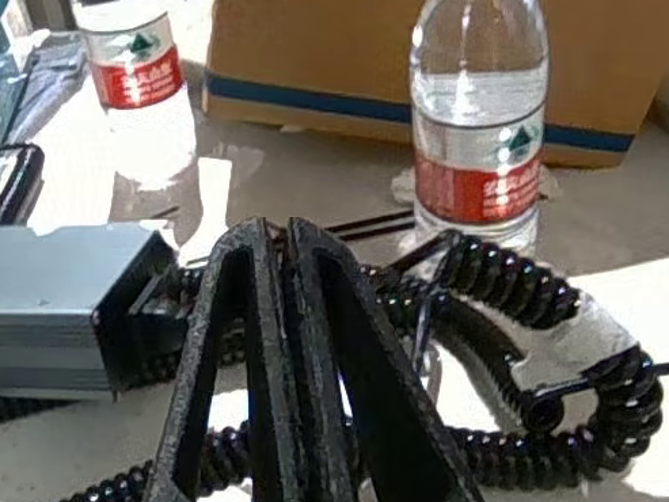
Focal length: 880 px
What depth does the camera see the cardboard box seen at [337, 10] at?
Roughly 53.5 centimeters.
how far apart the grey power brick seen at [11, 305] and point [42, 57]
About 42.6 centimeters, straight-line.
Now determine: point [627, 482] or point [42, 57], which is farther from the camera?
I'd go with point [42, 57].
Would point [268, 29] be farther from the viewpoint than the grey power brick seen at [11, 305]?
Yes.
